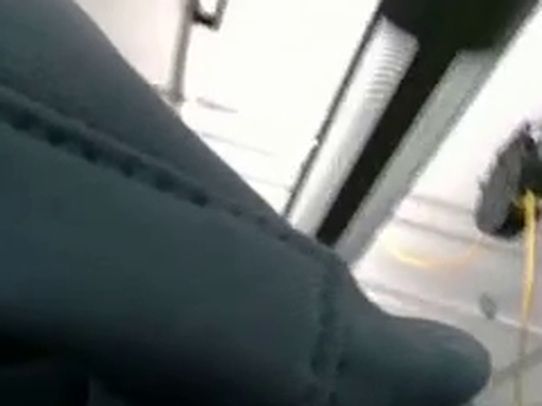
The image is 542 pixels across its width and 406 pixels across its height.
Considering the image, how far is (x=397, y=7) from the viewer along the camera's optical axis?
1157 millimetres

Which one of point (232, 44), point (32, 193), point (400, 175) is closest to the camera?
point (32, 193)

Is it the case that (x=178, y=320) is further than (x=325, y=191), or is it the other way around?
(x=325, y=191)

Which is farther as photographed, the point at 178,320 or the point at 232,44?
the point at 232,44

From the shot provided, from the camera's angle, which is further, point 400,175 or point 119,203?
point 400,175

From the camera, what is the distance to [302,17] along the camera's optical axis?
2281mm

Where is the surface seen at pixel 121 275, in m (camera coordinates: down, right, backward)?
(0.007, -0.015, -0.071)

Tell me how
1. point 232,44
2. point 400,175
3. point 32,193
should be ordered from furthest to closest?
point 232,44, point 400,175, point 32,193

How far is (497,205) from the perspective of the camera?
246.0 cm

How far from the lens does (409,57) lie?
1196mm

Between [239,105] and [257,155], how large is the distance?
265 mm

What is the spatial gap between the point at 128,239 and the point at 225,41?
243.2 cm

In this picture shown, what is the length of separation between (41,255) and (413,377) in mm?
40

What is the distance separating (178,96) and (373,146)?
4.783 ft

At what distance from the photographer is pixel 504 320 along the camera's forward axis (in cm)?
344.3

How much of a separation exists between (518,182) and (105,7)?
1446 mm

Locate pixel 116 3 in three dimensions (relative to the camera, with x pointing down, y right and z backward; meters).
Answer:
(-0.657, -0.515, -2.415)

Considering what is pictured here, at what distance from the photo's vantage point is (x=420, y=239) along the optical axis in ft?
10.251

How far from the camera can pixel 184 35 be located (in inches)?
96.49

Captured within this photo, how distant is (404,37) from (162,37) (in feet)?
4.814

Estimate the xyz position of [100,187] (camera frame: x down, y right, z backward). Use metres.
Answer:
(-0.002, -0.017, -0.072)

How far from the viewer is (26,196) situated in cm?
7.1

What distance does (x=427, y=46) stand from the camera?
3.819 ft
